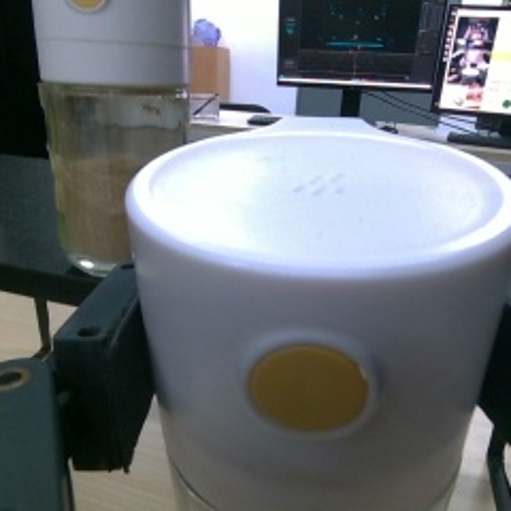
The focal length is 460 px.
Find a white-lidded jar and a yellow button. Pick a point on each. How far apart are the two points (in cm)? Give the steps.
White-lidded jar: pixel (326, 231), depth ≈ 6.0 cm
Yellow button: pixel (307, 384), depth ≈ 5.9 cm
Offset across the image ≈ 2.0 cm
Depth offset = 6.0 − 5.9 = 0.1 cm
Distance = √(offset across the image² + depth offset²) = √(2.0² + 0.1²) = 2.0 cm
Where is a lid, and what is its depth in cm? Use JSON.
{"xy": [320, 196], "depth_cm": 6.9}
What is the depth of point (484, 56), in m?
1.55
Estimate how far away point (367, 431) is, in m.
0.06
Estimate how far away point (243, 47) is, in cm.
443.9
